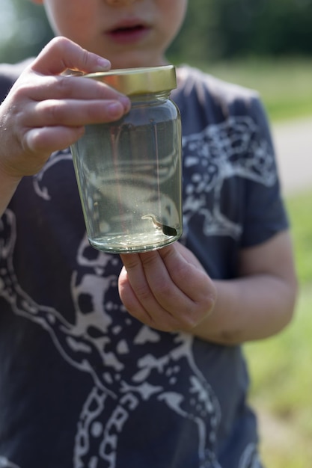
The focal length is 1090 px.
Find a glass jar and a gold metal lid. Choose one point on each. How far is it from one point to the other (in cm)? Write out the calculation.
Glass jar: at (132, 165), depth ≈ 68.6 cm
Gold metal lid: at (139, 79), depth ≈ 65.8 cm
Offset in the image plane ≈ 5.0 cm
Depth offset = 68.6 - 65.8 = 2.8 cm
Total distance = √(offset in the image plane² + depth offset²) = √(5.0² + 2.8²) = 5.7 cm
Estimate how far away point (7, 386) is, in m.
0.908
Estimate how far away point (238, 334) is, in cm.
94.5
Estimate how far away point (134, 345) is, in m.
0.902
